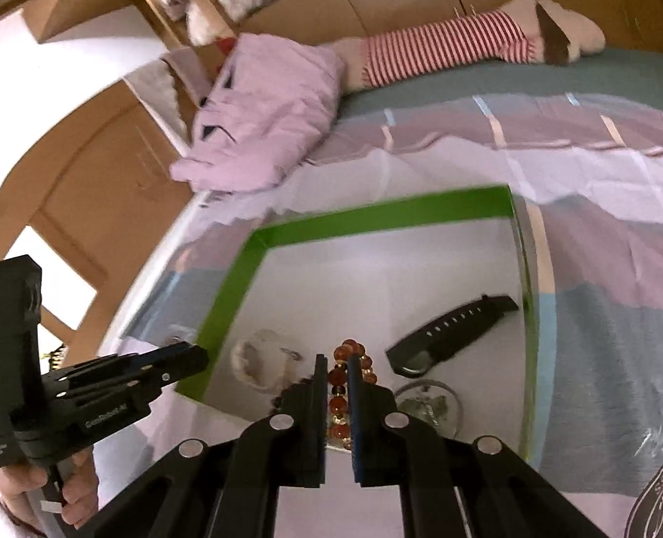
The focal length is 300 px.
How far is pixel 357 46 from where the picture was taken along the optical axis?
0.751 meters

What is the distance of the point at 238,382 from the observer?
265mm

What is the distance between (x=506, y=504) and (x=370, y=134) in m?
0.590

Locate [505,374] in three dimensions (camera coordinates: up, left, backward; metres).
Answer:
(-0.075, -0.126, -0.180)

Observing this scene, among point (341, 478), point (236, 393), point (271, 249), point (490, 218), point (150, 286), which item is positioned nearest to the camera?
point (341, 478)

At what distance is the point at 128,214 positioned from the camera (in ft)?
1.923

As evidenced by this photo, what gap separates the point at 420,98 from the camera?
1.933ft

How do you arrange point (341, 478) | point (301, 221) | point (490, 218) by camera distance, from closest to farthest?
point (341, 478), point (490, 218), point (301, 221)

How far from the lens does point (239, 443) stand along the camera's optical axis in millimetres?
65

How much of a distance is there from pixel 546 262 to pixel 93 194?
0.800 meters

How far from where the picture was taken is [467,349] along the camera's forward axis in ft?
0.683

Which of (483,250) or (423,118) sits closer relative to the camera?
(483,250)

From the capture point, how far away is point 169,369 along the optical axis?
0.569 feet

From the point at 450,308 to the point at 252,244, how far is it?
0.224 metres

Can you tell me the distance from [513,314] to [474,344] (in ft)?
0.132

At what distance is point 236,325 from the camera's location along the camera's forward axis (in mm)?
305

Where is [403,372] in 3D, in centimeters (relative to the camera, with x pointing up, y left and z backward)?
(-7.4, -5.2, -20.2)

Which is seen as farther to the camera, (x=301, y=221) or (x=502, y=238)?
(x=301, y=221)

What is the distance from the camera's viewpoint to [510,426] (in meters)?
0.154

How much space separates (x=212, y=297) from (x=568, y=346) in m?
0.441

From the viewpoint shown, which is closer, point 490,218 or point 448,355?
point 448,355

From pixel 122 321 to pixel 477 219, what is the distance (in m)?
0.662

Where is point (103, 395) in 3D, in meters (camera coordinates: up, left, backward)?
(-0.061, 0.117, -0.109)
